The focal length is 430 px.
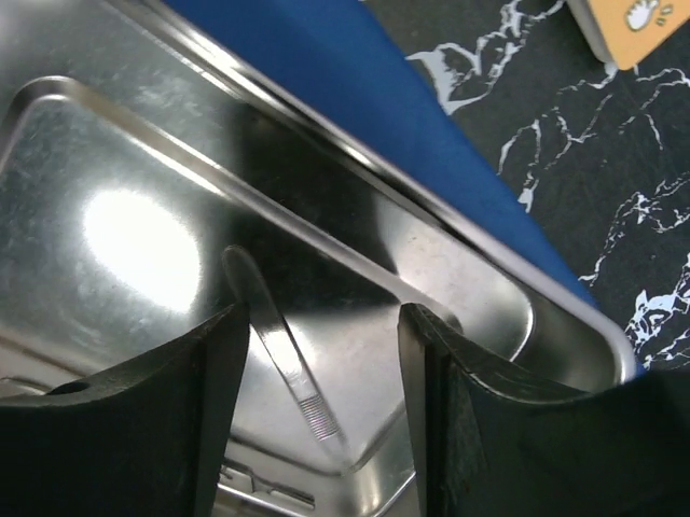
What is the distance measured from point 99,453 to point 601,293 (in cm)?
18.9

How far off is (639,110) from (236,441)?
0.202 metres

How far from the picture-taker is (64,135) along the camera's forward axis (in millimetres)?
128

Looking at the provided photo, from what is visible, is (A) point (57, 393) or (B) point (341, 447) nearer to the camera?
(A) point (57, 393)

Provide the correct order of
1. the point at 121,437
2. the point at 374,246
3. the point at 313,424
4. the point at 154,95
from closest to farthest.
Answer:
the point at 121,437 → the point at 154,95 → the point at 374,246 → the point at 313,424

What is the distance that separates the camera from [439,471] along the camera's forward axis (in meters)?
0.092

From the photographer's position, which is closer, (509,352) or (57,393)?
(57,393)

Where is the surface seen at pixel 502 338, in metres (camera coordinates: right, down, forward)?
(0.065, 0.032, 0.175)

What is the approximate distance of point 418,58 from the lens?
13.8 centimetres

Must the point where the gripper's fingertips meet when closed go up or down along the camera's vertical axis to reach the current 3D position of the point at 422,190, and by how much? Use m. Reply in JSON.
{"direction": "up", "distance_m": 0.035}

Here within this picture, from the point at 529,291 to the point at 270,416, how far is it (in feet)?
0.377

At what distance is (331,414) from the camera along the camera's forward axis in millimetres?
177

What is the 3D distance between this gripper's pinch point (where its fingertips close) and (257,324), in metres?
0.027

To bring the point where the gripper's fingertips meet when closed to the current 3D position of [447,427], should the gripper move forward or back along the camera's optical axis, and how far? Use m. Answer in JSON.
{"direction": "back", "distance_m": 0.065}

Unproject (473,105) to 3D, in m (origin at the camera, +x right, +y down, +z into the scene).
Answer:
(0.044, -0.054, 0.146)

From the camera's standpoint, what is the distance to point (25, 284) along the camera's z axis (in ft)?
0.464

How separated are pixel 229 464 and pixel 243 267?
0.297 ft

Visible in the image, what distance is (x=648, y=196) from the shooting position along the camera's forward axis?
0.167 meters

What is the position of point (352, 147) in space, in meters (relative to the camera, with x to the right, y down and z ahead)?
(0.001, -0.027, 0.098)

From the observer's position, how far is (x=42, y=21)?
0.116 metres

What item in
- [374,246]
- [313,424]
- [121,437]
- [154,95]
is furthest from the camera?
[313,424]

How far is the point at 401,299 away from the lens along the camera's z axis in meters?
0.163

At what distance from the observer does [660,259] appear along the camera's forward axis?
0.178 meters

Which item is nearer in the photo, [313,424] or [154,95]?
[154,95]

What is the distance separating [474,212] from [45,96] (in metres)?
0.141

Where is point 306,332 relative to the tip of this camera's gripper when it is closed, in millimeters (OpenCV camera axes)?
(-7, 10, 13)

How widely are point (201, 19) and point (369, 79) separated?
5.1cm
